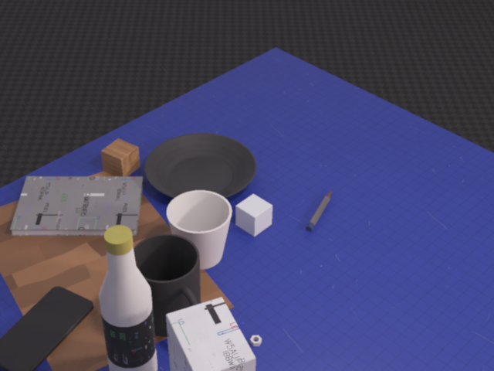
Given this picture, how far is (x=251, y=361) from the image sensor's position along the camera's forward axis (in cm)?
81.2

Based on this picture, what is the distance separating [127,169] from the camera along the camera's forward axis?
1.295 m

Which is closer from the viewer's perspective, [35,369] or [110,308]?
[110,308]

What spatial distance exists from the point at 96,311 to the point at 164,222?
198 mm

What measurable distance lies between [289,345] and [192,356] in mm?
253

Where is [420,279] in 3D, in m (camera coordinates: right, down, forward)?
(0.248, 0.134, 1.134)

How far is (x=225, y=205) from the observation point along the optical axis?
3.723 feet

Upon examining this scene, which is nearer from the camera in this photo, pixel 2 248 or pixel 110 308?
pixel 110 308

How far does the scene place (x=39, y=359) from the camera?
1.002 m

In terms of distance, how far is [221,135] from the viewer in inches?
53.42

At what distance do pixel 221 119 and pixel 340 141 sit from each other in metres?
0.220

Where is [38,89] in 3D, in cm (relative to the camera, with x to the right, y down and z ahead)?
(-77.1, -35.6, 293.2)

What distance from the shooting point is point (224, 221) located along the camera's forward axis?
114.4 cm

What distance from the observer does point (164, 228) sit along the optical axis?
1208mm

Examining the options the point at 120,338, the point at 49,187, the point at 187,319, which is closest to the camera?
the point at 187,319

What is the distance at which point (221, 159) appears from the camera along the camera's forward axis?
1.337 metres

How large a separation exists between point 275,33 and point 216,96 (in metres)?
1.863
